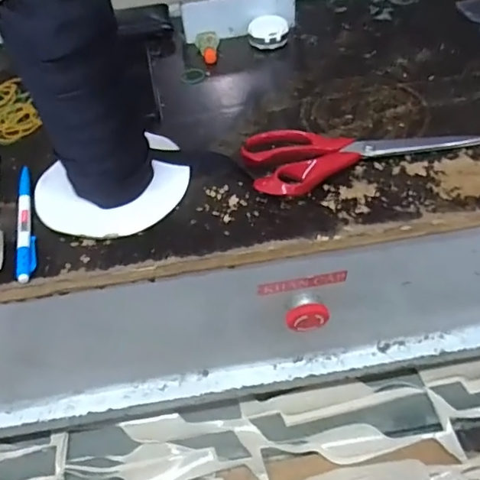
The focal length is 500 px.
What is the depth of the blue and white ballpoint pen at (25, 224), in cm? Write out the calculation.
Edges: (25, 165), (25, 283)
Actual size across the view ≈ 10.0 cm
Size in pixels = 283 - 165 = 118 px
Depth = focal length · actual size / size in pixels = 500 · 10.0 / 118 = 42.4 cm
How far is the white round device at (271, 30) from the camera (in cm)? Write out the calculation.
Edges: (247, 32), (288, 32)
Actual size across the view ≈ 4.8 cm
Size in pixels = 288 - 247 = 41 px
Depth = focal length · actual size / size in pixels = 500 · 4.8 / 41 = 58.5 cm
